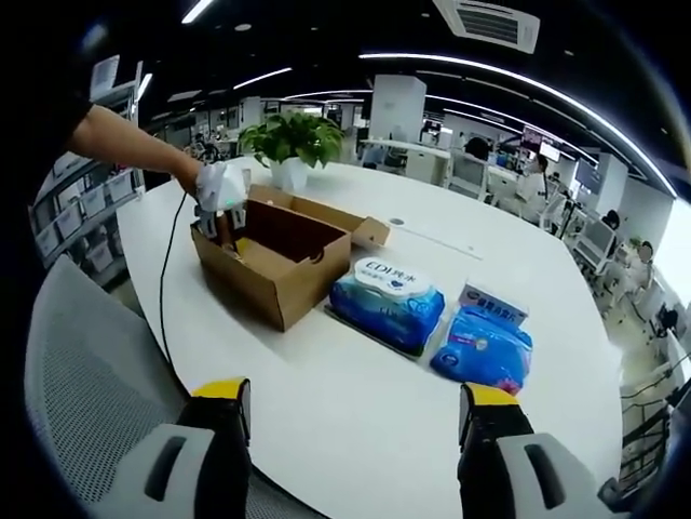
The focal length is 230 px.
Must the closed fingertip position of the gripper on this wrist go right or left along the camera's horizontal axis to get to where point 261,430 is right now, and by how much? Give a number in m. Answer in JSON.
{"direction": "left", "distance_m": 0.111}

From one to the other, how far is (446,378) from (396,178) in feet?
3.285

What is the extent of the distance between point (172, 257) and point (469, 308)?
609mm

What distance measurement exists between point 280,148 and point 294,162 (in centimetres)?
11.6

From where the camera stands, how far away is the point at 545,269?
0.501 m

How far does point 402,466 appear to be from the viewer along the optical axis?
0.557ft

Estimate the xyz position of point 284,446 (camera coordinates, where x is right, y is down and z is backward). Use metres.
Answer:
(-0.073, 0.171, -0.179)

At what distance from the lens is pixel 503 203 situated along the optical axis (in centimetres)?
221.0

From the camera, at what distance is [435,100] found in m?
4.323

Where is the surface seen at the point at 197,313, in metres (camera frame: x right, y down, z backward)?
(-0.257, 0.056, -0.302)

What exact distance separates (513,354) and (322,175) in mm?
1015

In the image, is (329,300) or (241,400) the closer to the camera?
(241,400)

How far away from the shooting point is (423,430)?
0.203m

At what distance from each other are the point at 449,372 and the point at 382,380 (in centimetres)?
8.6

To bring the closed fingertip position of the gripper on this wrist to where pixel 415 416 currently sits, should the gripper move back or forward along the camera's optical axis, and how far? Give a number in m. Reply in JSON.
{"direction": "forward", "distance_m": 0.089}

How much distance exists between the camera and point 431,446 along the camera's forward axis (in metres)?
0.187

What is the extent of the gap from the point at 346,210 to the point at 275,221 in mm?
272

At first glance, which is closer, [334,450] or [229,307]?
[334,450]

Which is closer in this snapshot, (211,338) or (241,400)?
(241,400)

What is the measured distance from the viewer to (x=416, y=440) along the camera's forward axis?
0.635ft

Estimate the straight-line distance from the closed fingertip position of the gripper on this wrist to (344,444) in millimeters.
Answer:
132

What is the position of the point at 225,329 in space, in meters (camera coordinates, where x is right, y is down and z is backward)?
(-0.190, 0.074, -0.288)

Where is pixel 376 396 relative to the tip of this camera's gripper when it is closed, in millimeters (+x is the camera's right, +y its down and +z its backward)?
(12, 80, -110)

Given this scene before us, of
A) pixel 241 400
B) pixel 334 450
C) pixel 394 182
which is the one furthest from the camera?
pixel 394 182

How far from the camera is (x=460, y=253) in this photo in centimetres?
50.8

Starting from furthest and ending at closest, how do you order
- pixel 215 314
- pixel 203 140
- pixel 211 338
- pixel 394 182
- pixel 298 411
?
pixel 203 140
pixel 394 182
pixel 215 314
pixel 211 338
pixel 298 411

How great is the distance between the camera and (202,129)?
406.4 centimetres
